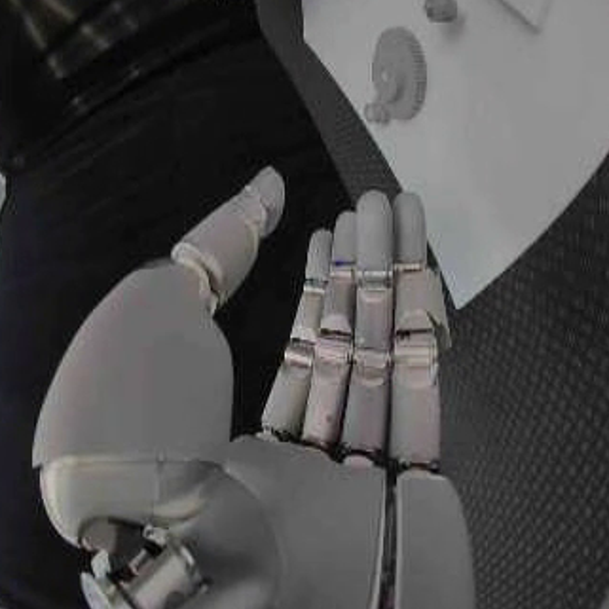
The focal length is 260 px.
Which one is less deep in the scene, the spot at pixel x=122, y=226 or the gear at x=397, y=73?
The gear at x=397, y=73
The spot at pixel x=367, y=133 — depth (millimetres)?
Around 291mm
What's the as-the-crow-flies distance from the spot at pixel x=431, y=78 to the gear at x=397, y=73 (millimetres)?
Around 28mm
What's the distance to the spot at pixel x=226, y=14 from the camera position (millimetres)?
Around 875mm
